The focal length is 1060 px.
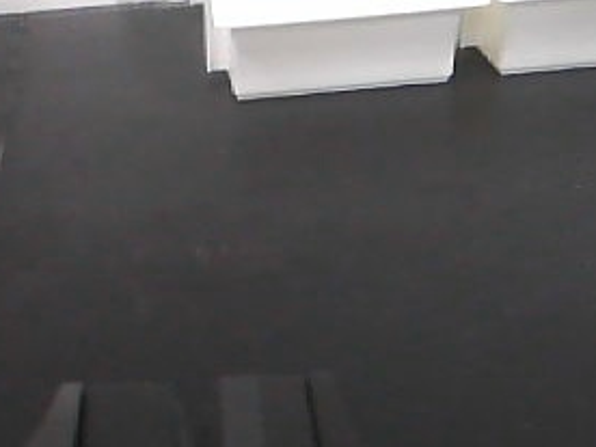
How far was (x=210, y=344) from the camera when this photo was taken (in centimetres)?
41.9

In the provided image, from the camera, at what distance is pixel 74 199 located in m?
0.53

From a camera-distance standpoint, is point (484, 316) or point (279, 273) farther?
point (279, 273)

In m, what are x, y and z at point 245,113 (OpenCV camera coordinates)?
(-0.030, -0.064, 0.611)

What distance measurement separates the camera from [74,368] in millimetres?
407

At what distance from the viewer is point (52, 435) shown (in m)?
0.10

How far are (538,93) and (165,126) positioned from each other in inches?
8.44

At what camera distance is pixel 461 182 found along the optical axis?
1.751 feet

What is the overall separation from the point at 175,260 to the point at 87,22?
34.2cm

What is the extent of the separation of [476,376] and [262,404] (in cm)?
30.8

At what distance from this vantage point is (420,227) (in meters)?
0.50

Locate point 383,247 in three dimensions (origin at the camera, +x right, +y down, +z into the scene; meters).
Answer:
(0.038, 0.011, 0.482)

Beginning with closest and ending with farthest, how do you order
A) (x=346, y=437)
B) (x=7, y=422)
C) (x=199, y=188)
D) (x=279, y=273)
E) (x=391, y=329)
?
1. (x=346, y=437)
2. (x=7, y=422)
3. (x=391, y=329)
4. (x=279, y=273)
5. (x=199, y=188)

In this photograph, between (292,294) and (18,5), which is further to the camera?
(18,5)

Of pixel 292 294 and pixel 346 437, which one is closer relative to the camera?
pixel 346 437

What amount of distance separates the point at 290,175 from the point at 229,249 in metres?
0.07

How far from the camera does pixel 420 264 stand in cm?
46.9

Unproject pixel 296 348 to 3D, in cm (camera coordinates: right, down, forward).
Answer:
(-0.1, 4.9, 41.7)

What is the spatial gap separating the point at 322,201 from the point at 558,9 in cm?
20.5

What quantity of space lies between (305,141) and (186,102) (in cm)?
8.9

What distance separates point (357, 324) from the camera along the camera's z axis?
43.0 centimetres

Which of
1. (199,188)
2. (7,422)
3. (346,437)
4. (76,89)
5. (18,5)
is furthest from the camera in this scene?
(18,5)

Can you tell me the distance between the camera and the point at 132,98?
24.97 inches
